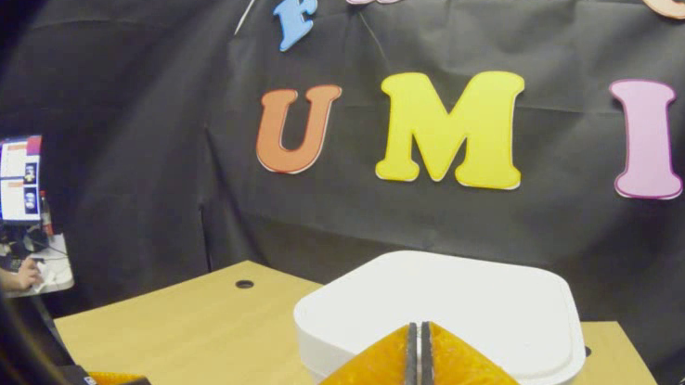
Operator: Could you estimate how far the surface at (x=208, y=176) is from the camera in centimetres? No need to be exact.
Robot: 109 cm.
Operator: Which one is farther, camera-wise: the surface at (x=434, y=331) or the surface at (x=295, y=352)?
Robot: The surface at (x=295, y=352).
Operator: Quick one: depth of the surface at (x=306, y=173) in centimetres? No need to be exact.
Robot: 85 cm.
Operator: For this image, is the camera closer to the surface at (x=639, y=206) or not, when compared with the surface at (x=192, y=109)? Write 1 for yes and 0 for no.
Robot: 1
Operator: Depth to the surface at (x=636, y=207), please. Answer in centimetres. No need to be exact.
Robot: 38 cm.
